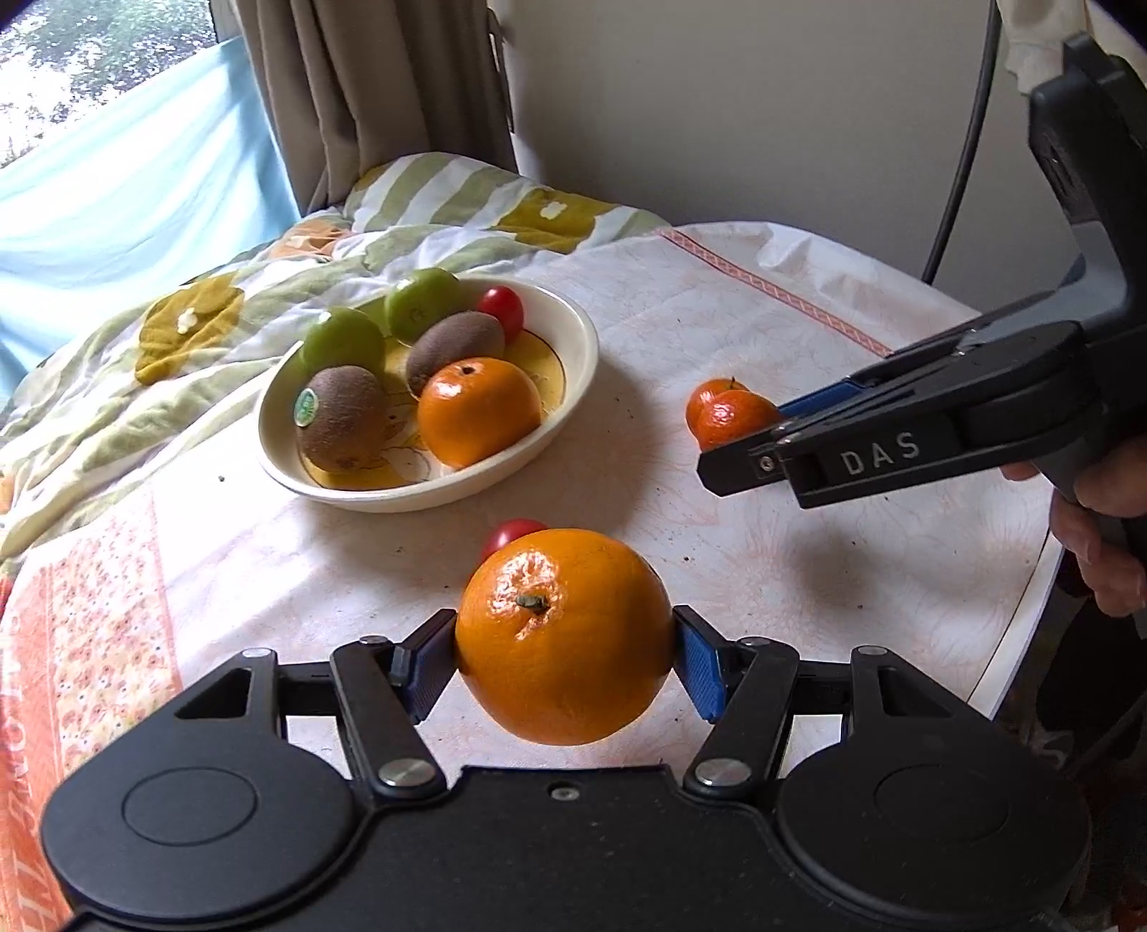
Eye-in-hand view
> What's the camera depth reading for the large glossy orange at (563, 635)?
I'd say 12cm.
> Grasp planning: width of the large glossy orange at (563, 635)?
About 5cm, judging by the image.
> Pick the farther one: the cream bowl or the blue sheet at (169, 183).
That would be the blue sheet.
